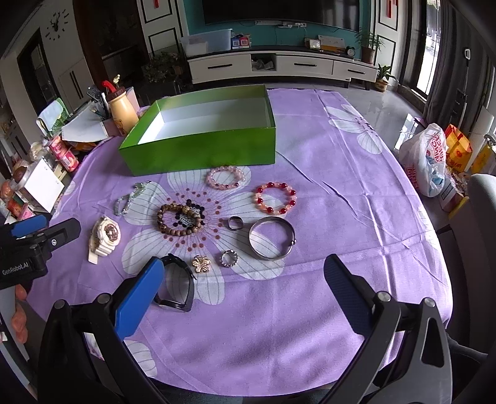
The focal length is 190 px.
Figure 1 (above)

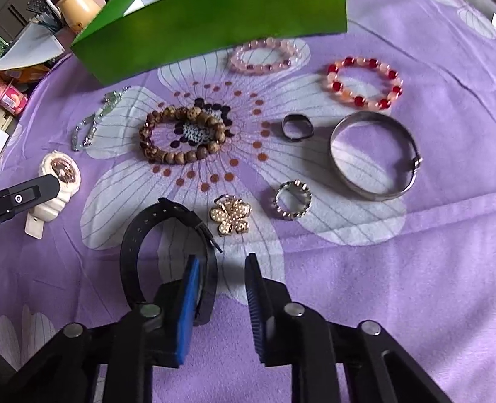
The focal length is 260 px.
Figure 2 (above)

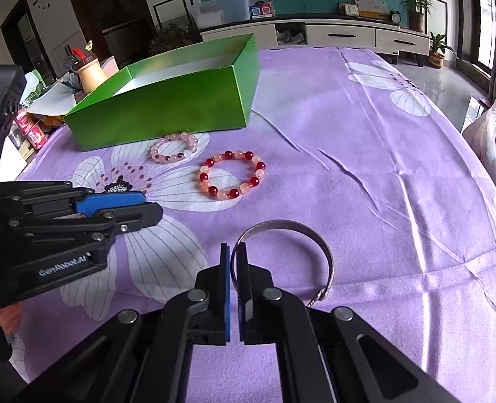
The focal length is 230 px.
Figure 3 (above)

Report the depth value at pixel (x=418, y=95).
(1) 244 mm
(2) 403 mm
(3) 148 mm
(1) 244 mm

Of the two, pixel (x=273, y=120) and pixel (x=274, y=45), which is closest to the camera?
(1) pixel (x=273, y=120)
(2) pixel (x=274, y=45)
(1) pixel (x=273, y=120)

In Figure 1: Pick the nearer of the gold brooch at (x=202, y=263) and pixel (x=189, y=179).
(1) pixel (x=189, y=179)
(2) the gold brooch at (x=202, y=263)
(2) the gold brooch at (x=202, y=263)

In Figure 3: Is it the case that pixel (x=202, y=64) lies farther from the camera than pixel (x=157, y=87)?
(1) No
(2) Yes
(2) Yes

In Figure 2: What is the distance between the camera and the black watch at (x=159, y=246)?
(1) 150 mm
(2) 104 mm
(1) 150 mm

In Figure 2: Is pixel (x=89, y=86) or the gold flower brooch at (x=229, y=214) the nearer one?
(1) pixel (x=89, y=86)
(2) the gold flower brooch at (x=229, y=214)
(2) the gold flower brooch at (x=229, y=214)

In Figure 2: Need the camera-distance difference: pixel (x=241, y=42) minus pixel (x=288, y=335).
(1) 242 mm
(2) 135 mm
(2) 135 mm

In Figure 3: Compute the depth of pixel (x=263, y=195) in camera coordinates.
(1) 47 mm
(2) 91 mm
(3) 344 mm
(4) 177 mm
(4) 177 mm

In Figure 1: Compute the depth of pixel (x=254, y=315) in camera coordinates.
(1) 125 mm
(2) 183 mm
(2) 183 mm

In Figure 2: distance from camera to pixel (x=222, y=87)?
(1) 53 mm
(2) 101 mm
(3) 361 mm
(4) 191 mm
(4) 191 mm

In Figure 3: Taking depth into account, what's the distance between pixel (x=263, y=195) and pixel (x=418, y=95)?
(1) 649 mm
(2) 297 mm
(2) 297 mm

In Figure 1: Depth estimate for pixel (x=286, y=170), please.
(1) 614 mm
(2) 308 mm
(2) 308 mm

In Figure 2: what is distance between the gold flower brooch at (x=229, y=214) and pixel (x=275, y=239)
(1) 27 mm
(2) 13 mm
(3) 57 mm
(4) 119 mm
(1) 27 mm

